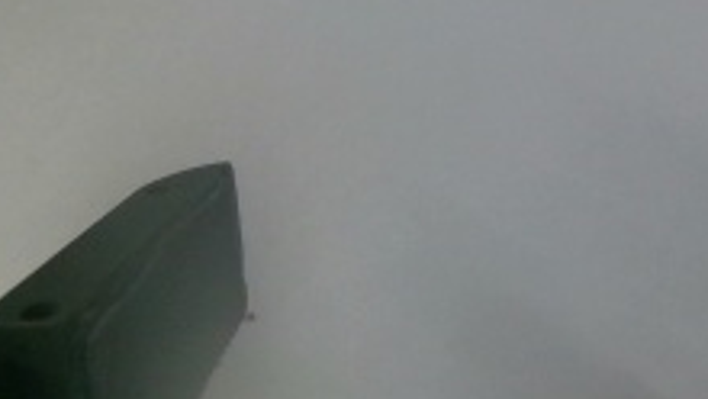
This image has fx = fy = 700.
Which is nearer in depth, the spot at (217, 17) or the spot at (56, 394)? Answer: The spot at (56, 394).
Estimate the camera's range to the spot at (310, 378). Answer: 17 cm.
What is the distance between the spot at (471, 355) and the spot at (368, 185), measured point to point? Answer: 6 cm.
The spot at (471, 355) is how far from the camera? Answer: 16 cm.
how far is the spot at (574, 268) from the spot at (513, 387) in real life Answer: 3 cm.
